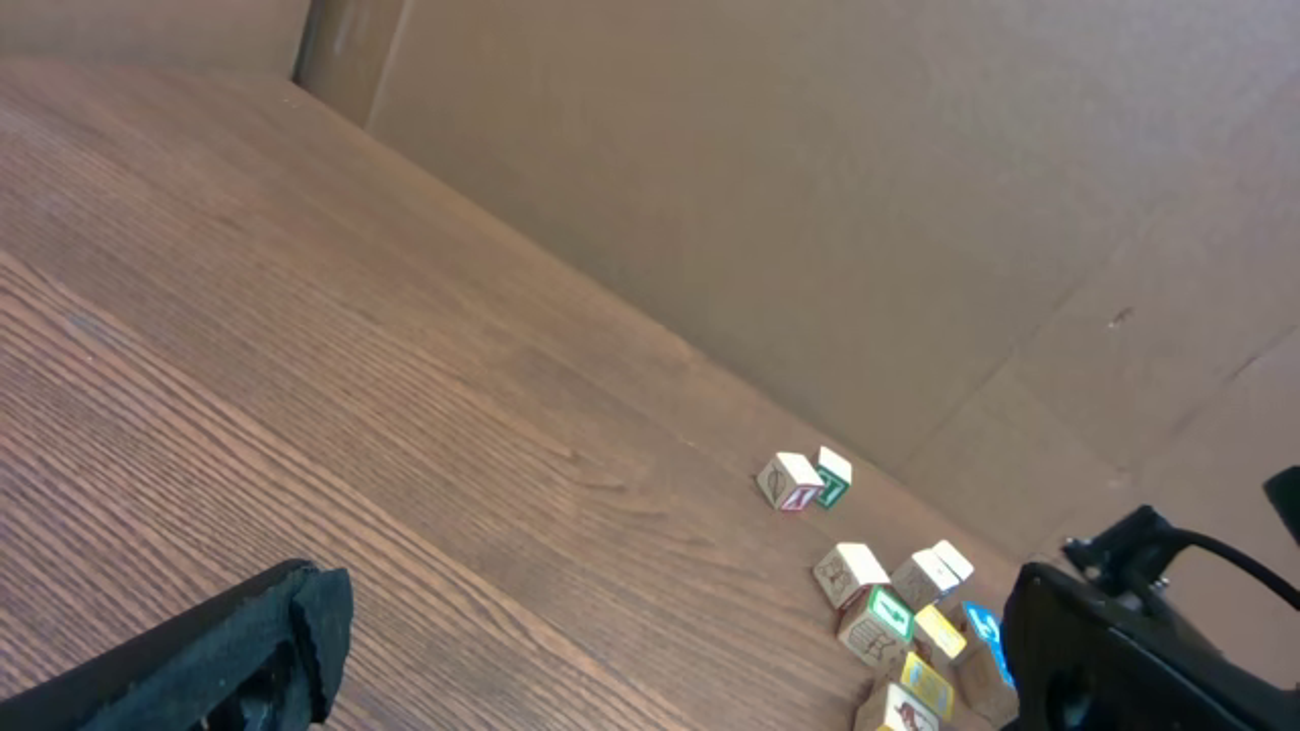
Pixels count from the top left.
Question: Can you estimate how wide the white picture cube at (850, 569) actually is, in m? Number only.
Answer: 0.039

